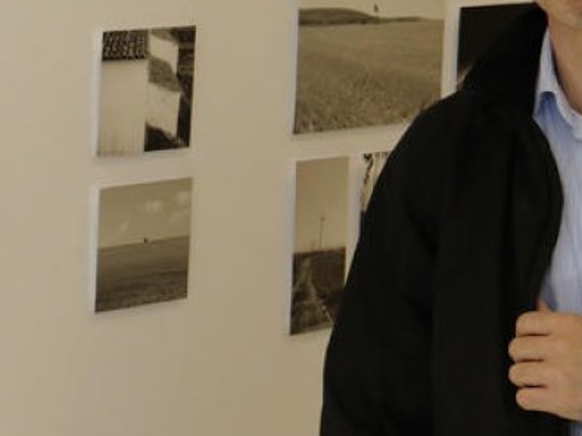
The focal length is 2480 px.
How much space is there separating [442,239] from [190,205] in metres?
0.65

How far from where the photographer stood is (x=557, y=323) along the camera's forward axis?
2543mm

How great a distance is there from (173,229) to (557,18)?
30.3 inches

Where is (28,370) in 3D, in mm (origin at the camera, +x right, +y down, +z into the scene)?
(-324, 189, 3059)

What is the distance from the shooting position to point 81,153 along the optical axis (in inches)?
121

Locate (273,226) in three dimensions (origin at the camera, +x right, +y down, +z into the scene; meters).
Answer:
(-0.02, 0.01, 3.35)

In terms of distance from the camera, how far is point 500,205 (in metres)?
2.62

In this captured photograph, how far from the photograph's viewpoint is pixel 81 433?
3144mm

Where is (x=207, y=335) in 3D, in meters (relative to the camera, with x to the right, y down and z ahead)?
(-0.11, 0.16, 3.30)

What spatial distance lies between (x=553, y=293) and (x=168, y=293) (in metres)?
0.71

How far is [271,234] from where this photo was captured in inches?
132

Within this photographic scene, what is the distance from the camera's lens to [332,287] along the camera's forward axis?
3.45 meters

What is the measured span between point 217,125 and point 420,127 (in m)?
0.58

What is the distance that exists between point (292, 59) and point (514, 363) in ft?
2.77

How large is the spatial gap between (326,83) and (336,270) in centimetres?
27

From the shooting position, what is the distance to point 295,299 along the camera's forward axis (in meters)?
3.40

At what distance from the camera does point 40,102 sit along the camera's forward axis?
3.00m

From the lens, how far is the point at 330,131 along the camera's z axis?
339cm
